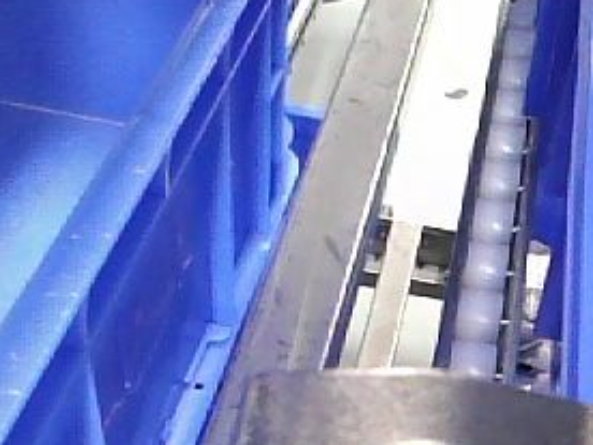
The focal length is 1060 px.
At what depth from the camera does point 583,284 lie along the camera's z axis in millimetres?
253

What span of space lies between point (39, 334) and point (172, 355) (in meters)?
0.176

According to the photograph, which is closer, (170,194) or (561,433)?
(561,433)

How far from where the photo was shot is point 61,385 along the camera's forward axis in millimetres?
276

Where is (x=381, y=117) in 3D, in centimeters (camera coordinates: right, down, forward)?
(4.6, -5.6, 57.2)

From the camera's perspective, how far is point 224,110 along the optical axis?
1.401 feet

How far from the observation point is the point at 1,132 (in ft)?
1.927

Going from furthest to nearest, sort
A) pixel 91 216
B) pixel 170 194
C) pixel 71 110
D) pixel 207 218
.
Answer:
pixel 71 110, pixel 207 218, pixel 170 194, pixel 91 216

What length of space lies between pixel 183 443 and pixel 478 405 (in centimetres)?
34.5

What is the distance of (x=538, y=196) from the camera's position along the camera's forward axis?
0.546 m

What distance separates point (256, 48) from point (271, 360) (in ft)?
0.424

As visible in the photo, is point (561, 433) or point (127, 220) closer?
point (561, 433)

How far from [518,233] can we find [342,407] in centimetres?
43.0

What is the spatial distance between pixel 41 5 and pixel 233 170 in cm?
16.9

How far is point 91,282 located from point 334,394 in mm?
173

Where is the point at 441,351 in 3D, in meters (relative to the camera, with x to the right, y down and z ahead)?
(0.065, 0.057, 0.469)

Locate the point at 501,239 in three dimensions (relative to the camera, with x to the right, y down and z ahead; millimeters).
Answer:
(103, 8, 527)

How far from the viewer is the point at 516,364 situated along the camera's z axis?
45.8 cm

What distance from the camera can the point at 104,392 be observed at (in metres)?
0.326

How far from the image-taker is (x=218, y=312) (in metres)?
0.502

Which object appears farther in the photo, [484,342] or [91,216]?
[484,342]

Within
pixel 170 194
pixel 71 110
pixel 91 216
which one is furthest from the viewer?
pixel 71 110

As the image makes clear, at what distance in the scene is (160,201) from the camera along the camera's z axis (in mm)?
339
